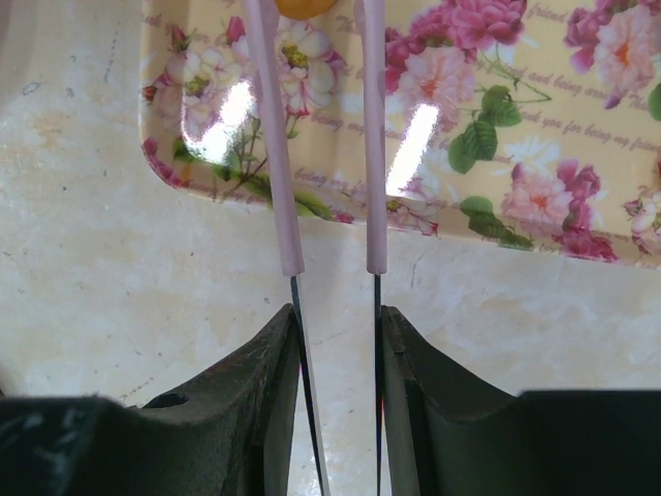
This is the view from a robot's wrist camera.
- shallower of point (172, 240) and point (254, 351): point (254, 351)
- point (501, 88) / point (254, 351) distance (centimeters): 14.2
- farther from viewpoint point (619, 383) vs point (10, 177): point (619, 383)
- depth at point (601, 306) (centimeters): 21.4
- point (619, 383) distance from point (172, 240) (centimeters): 23.6
- point (521, 360) depth (from camera) (centimeters): 21.9
- point (10, 177) to point (521, 360) straight line (centimeters): 23.7
